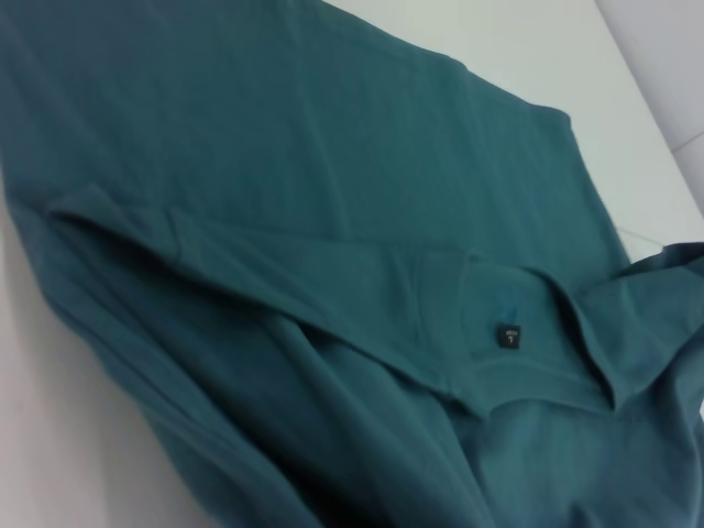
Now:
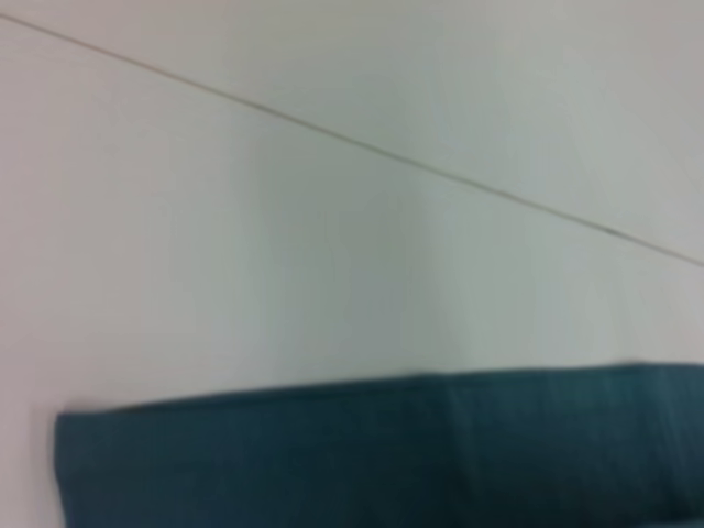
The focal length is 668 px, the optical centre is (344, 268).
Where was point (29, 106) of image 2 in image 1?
out of view
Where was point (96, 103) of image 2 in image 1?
out of view
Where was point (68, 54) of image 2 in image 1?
out of view
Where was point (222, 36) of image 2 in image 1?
out of view
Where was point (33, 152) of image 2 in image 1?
out of view
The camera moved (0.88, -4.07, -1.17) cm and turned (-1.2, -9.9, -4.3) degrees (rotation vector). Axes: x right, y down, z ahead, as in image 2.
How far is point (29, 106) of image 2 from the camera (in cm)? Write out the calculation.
Match in image 1: out of view, so can't triangulate
Estimated depth ≈ 27.5 cm
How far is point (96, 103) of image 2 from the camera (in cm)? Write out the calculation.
Match in image 1: out of view, so can't triangulate
Estimated depth ≈ 29.3 cm
